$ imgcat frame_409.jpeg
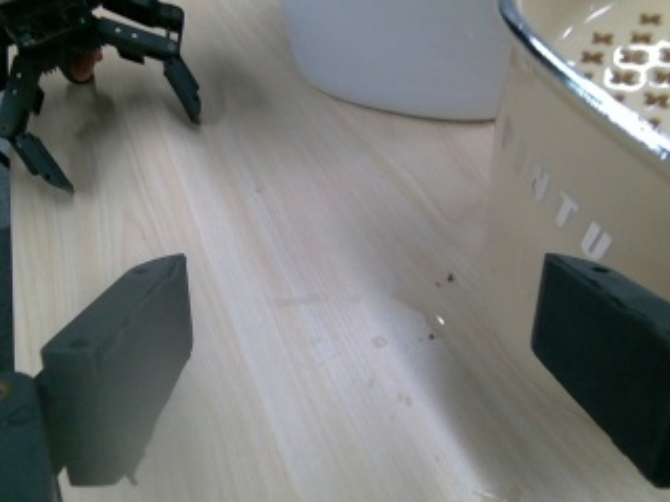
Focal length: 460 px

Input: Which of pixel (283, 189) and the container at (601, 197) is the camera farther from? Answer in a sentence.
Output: In terms of distance to the camera, between pixel (283, 189) and the container at (601, 197) the larger belongs to pixel (283, 189).
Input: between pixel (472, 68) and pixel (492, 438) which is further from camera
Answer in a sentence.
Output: Of pixel (472, 68) and pixel (492, 438), the more distant from the viewpoint is pixel (472, 68).
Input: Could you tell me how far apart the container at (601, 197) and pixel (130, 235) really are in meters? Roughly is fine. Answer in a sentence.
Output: As the crow flies, the container at (601, 197) to pixel (130, 235) is 0.24 m.
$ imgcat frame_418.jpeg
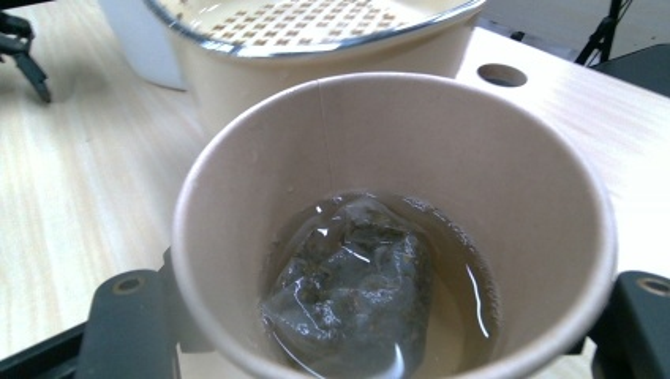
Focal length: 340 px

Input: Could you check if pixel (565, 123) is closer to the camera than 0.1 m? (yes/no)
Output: No
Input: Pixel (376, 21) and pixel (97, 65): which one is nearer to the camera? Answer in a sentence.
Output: Between pixel (376, 21) and pixel (97, 65), the one closer to the camera is pixel (376, 21).
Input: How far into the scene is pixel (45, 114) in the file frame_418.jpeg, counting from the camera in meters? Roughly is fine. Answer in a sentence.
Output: Relative to the camera, pixel (45, 114) in the file frame_418.jpeg sits at a depth of 0.31 m.
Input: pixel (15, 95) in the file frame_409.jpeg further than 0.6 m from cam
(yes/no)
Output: No
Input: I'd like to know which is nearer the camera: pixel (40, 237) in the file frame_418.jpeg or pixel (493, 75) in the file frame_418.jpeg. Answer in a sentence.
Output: Pixel (40, 237) in the file frame_418.jpeg and pixel (493, 75) in the file frame_418.jpeg differ in depth, and the closer of them is pixel (40, 237) in the file frame_418.jpeg.
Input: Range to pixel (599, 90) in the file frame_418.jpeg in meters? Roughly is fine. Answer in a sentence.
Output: From where the picture was taken, pixel (599, 90) in the file frame_418.jpeg is about 0.33 m away.
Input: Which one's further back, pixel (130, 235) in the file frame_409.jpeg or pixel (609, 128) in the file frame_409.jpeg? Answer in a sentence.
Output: When pixel (130, 235) in the file frame_409.jpeg and pixel (609, 128) in the file frame_409.jpeg are compared by camera distance, the farther is pixel (130, 235) in the file frame_409.jpeg.
